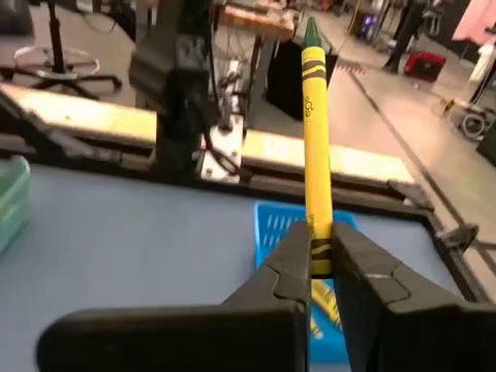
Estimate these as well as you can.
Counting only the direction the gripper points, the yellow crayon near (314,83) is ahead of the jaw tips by 0.026 metres.
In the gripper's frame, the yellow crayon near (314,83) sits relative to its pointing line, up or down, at 0.048 metres up.
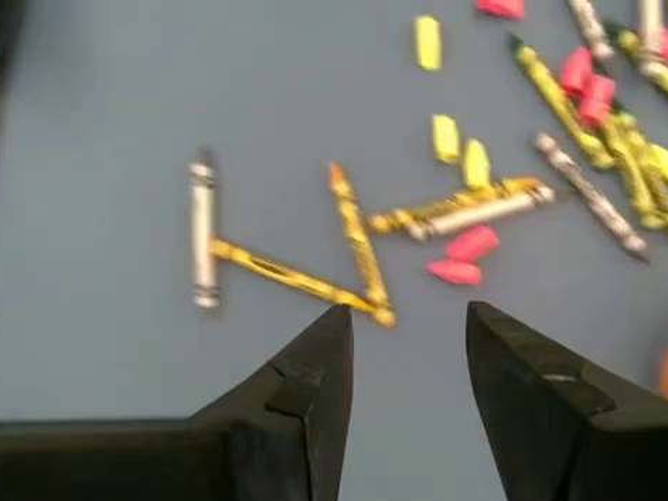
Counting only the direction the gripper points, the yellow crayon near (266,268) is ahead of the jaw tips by 0.137 metres.
